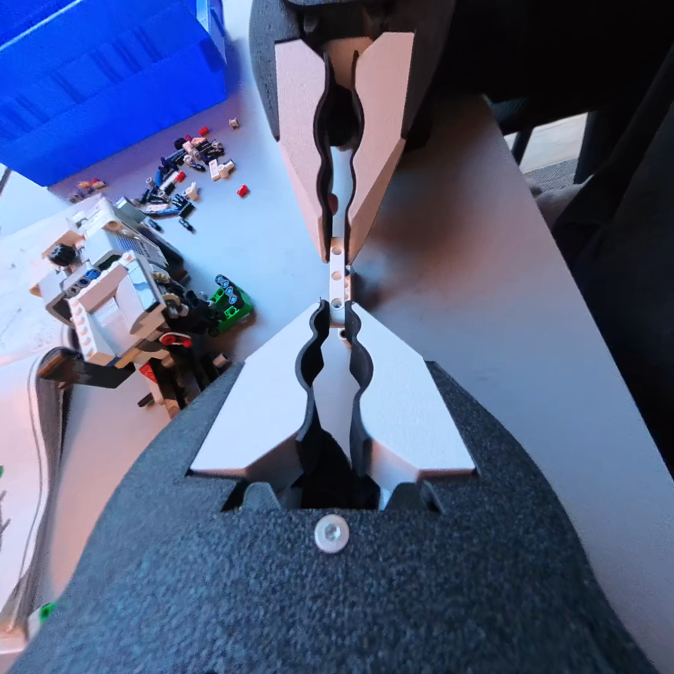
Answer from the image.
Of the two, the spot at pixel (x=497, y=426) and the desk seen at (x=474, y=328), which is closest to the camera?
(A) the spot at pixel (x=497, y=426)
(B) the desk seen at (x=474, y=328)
(A)
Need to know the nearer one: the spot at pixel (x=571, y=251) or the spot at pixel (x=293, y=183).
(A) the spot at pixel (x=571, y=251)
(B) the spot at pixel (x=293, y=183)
(B)
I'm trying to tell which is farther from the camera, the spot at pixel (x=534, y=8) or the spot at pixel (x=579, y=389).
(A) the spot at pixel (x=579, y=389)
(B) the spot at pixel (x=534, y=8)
(B)
